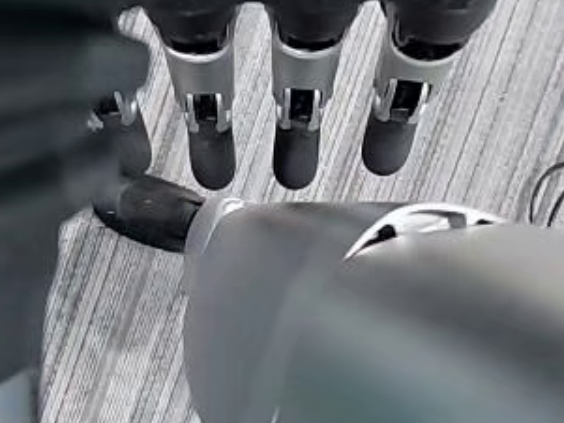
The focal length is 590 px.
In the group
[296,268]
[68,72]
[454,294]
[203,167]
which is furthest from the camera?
[203,167]

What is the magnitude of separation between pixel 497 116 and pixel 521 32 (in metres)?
0.090

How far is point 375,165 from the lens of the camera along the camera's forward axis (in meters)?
0.192

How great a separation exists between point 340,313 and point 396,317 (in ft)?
0.046

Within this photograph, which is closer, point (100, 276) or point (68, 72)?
point (68, 72)

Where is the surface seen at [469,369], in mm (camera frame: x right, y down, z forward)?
(26, 22, 79)

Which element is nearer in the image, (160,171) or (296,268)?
(296,268)

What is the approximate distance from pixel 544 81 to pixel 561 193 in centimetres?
12.5

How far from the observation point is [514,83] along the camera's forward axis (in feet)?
2.237

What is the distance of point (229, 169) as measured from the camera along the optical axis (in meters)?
0.191

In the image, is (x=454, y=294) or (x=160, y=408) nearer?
(x=454, y=294)

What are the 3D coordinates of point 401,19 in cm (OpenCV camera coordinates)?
(2.1, -3.2, 11.0)

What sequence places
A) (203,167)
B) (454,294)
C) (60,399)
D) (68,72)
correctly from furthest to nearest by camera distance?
(60,399), (203,167), (454,294), (68,72)

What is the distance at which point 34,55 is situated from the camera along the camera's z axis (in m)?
0.052

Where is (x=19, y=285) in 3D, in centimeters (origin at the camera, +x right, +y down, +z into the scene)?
(-2.7, 0.8, 6.0)

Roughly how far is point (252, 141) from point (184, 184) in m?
0.080

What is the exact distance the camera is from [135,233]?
570 millimetres

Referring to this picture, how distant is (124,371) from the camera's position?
0.560 metres

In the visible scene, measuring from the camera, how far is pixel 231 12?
0.119m

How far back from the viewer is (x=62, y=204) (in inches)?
2.41

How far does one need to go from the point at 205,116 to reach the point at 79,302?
0.441 metres

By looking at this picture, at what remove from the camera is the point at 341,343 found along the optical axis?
101 mm
